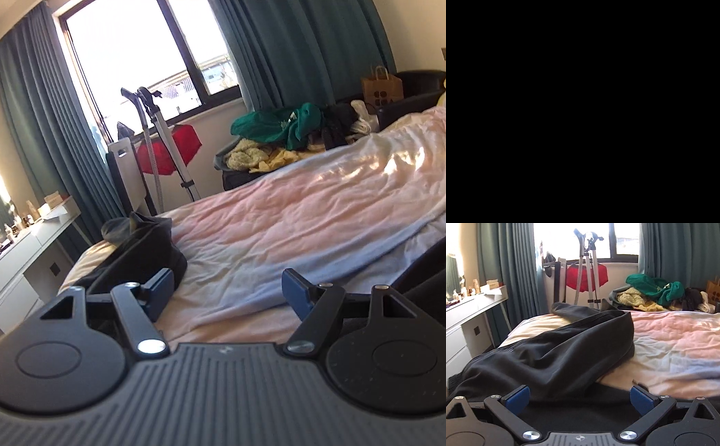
Q: Find the depth of the steamer stand at <588, 266>. Report lengths in cm. Round it. Spell it out.
A: One hundred twenty-eight centimetres.
Q: Distance, the bed at <690, 348> to the black garment at <570, 348> (cm)? Round it. Spell it out.
A: Thirty-seven centimetres.
Q: depth from camera for the bed at <690, 348>
Report lengths in cm. Round it. Spell it out.
A: Forty-four centimetres.
Q: camera to the surface at <635, 343> distance pls
Report lengths in cm. Round it. Spell it out.
A: Forty-eight centimetres.
Q: More than 300 centimetres between the camera and the brown paper bag at <717, 291>? Return a boolean.
A: False
Q: nearer the camera? the black garment at <570, 348> or the red garment at <585, 277>
A: The black garment.
Q: What's the camera's distance to the surface at <689, 383> (cm)? Round it. Spell it out.
A: Twenty-nine centimetres.
Q: Tell me the distance from the camera to the surface at <570, 254>. Report lengths in cm. Round it. Spell it out.
A: One hundred seventy-nine centimetres.
